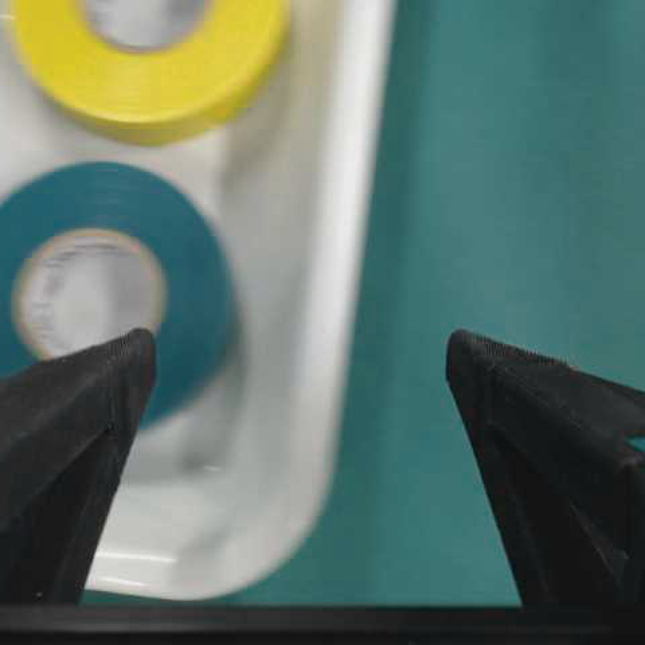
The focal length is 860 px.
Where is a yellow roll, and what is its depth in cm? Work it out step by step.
Position in the image: (163, 94)
Endpoints: (30, 71), (268, 71)
Size in pixels = 268 - 30 = 238 px
Physical size ~ 6.3 cm
Depth = focal length * physical size / size in pixels = 860 * 6.3 / 238 = 22.8 cm
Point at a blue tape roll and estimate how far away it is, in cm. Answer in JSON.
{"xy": [118, 198], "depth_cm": 22.0}
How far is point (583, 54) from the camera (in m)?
0.238
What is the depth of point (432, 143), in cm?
23.7
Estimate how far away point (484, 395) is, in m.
0.144
